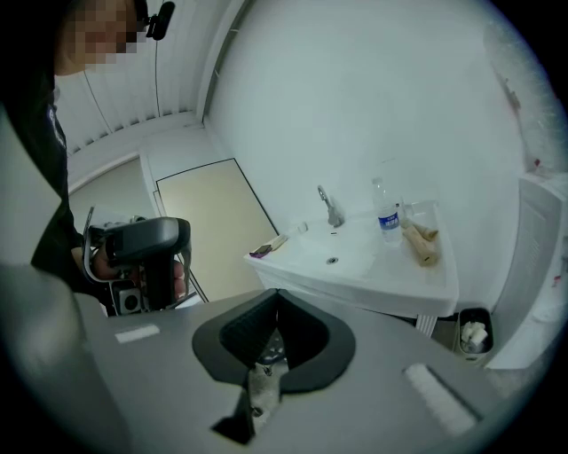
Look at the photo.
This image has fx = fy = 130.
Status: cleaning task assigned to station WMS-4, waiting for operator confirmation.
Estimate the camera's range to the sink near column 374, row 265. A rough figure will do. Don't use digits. Three hundred forty-one millimetres
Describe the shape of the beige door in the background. Rectangular.
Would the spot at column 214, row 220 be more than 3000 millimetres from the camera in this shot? No
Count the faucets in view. One faucet.
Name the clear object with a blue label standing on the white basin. It is a plastic bottle.
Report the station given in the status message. The station is WMS-4.
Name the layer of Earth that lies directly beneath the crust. The mantle.
